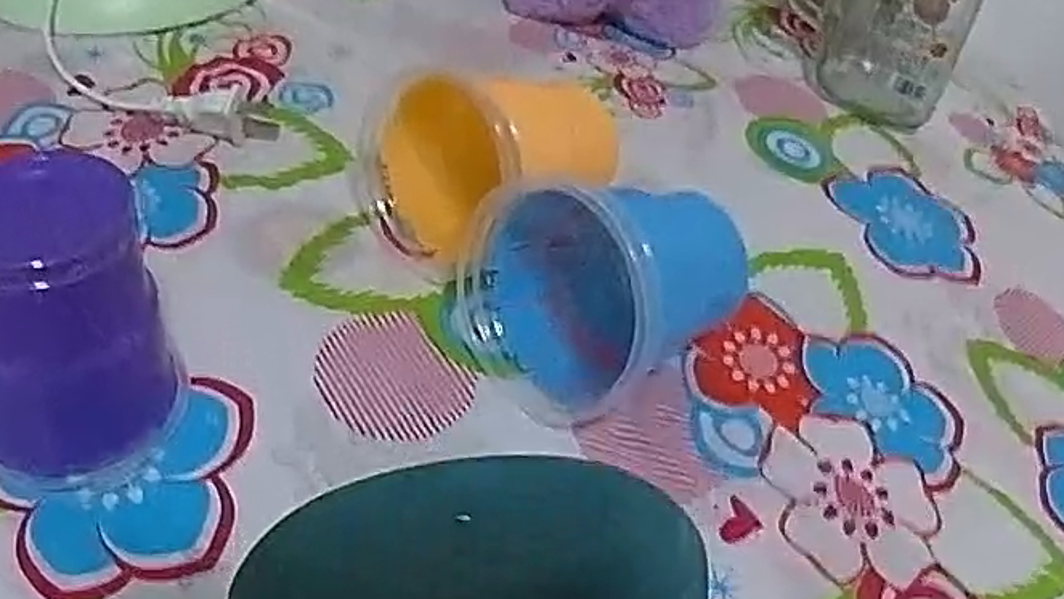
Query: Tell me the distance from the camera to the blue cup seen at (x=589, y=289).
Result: About 347mm
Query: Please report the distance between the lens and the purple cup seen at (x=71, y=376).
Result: About 257mm
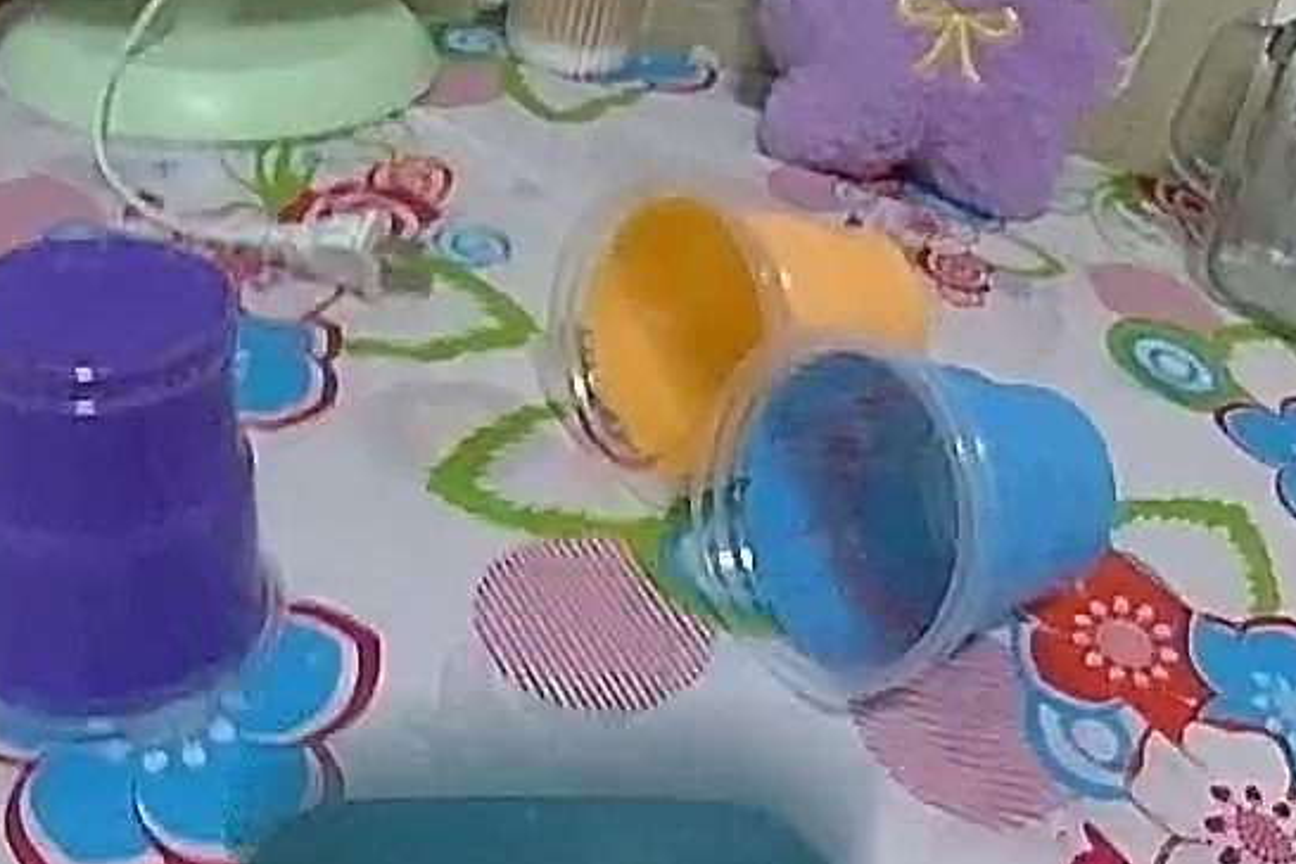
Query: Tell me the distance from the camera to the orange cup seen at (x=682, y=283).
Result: About 370mm
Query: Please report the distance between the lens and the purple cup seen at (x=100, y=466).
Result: About 249mm
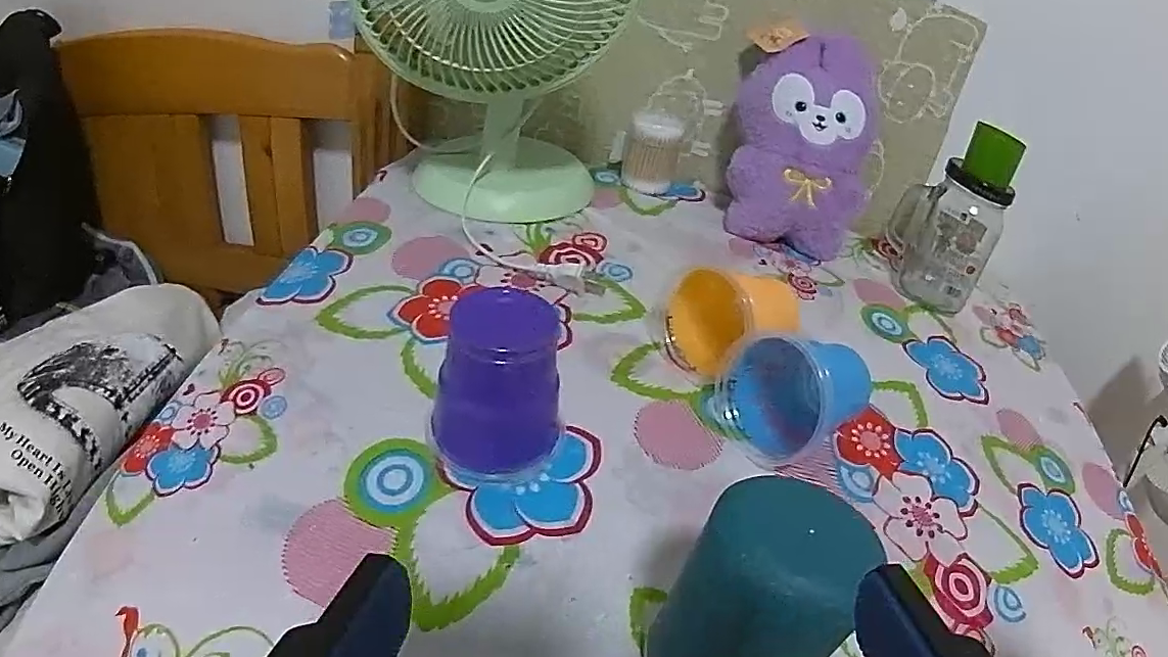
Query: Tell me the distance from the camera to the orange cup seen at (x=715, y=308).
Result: About 417mm
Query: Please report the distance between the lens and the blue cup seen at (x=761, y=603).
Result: About 185mm
